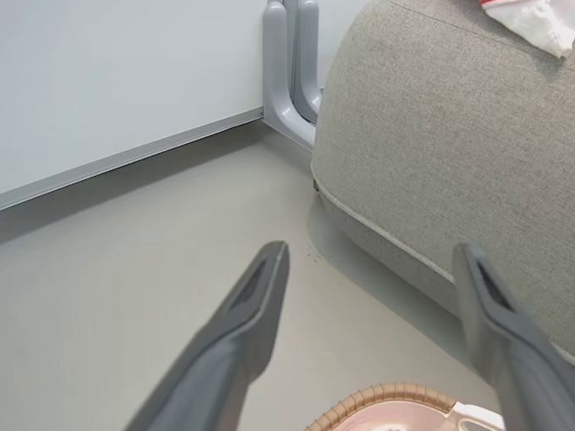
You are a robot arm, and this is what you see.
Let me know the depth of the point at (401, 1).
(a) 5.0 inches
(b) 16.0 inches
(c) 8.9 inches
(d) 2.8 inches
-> b
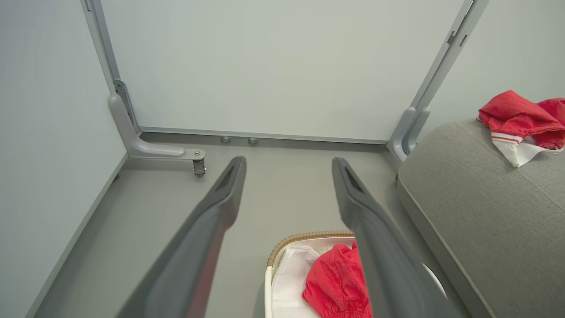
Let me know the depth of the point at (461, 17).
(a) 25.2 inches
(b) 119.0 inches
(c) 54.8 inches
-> a
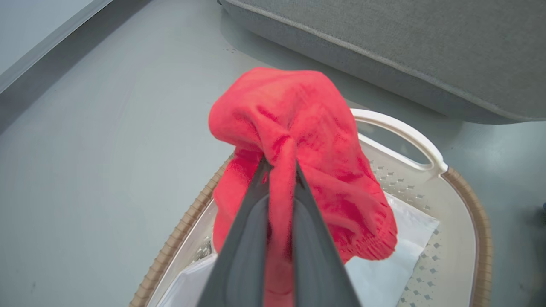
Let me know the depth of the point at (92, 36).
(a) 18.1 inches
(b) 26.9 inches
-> a
